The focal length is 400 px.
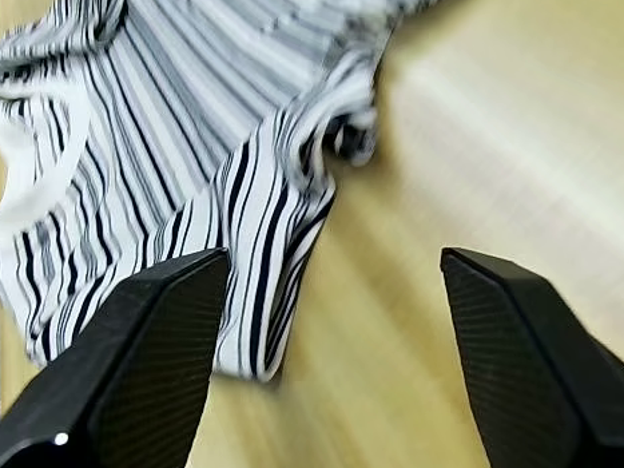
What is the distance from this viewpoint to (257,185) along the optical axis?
0.509 ft

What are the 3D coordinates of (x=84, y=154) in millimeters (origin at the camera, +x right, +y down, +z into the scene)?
(-129, -45, 243)

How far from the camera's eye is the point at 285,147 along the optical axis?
14.8 centimetres

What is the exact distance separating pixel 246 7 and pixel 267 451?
0.215 meters

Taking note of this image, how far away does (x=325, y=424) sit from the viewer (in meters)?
0.120

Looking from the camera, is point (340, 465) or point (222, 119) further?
point (222, 119)

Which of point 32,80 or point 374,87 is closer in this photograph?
point 374,87

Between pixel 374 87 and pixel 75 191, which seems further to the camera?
pixel 75 191

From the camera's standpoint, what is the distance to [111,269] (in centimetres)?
19.1

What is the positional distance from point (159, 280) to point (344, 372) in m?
0.069

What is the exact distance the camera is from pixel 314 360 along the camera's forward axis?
12.9 centimetres

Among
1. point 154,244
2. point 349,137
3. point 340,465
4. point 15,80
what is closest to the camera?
point 340,465

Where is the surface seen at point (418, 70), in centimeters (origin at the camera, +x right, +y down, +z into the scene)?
(4.1, -6.2, 15.2)

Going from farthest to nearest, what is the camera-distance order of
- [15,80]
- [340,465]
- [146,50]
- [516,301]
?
[15,80] > [146,50] > [340,465] > [516,301]

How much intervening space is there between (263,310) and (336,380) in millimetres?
33

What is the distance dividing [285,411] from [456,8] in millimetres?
157

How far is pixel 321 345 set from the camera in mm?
130

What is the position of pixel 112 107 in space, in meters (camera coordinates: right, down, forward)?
(-0.119, -0.076, 0.254)

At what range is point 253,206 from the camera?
0.501 feet

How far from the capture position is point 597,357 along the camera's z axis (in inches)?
2.14

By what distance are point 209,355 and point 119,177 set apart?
0.521 ft

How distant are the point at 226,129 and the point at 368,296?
0.359 feet

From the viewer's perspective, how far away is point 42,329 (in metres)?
0.186
